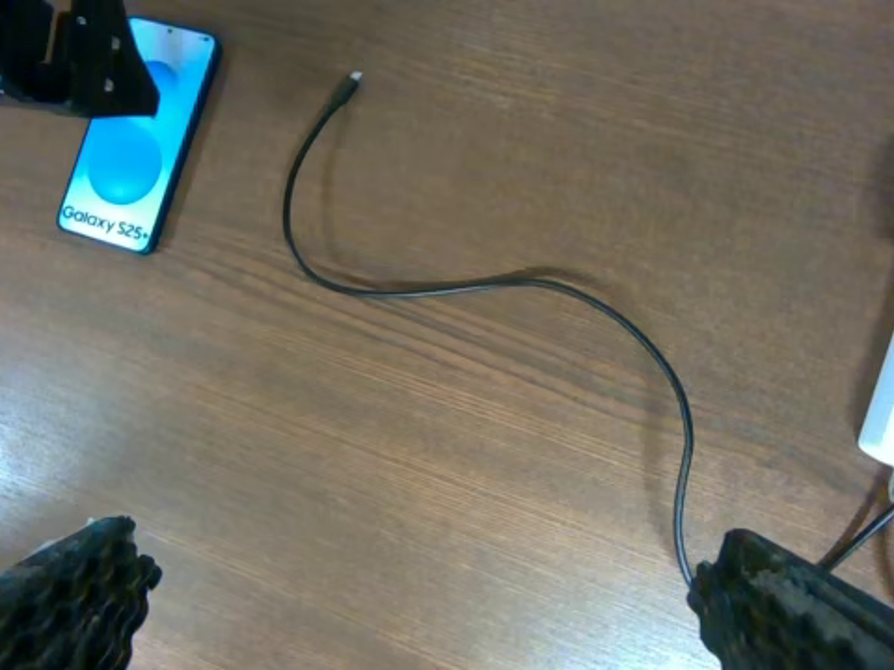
the phone at (114, 207) lateral side: Left
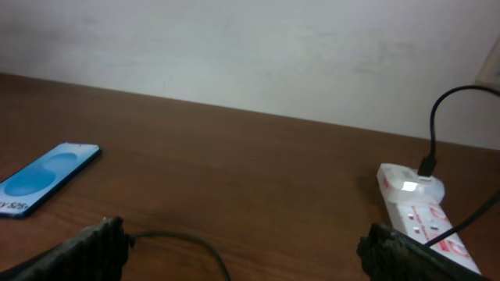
the white adapter at (412, 191) lateral side: Right
